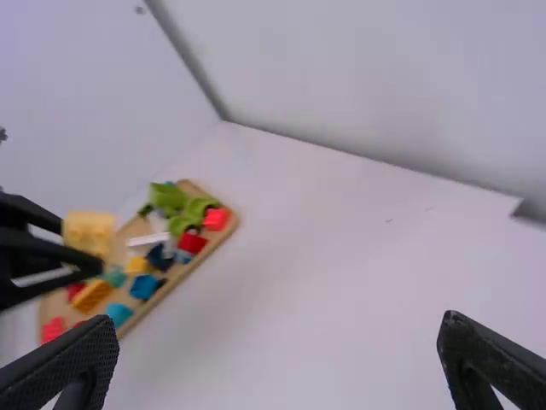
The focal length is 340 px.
Query: What is the maximum extent of the small yellow block near 99,289 (millimetres)? Roughly is fine.
Result: 67
Query: Determine whether the small yellow block near 99,289 is narrower than 20 mm.
Result: No.
Query: Depth reading at the small yellow block near 99,289 (millimetres)? Roughly is fine.
Result: 560
